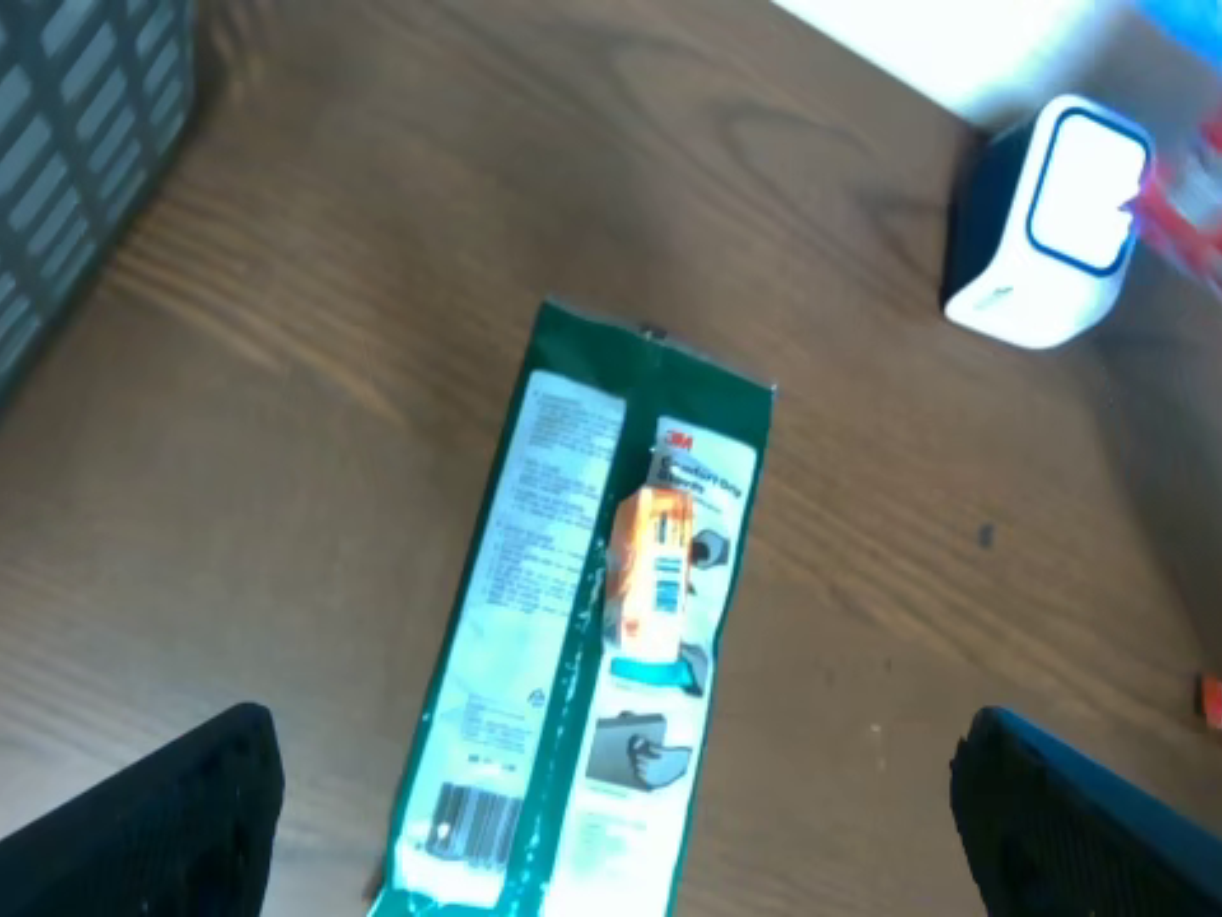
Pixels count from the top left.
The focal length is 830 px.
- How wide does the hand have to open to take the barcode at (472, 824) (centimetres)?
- Maybe 3.5 centimetres.
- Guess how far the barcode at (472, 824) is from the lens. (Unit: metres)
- 0.355 metres, roughly.
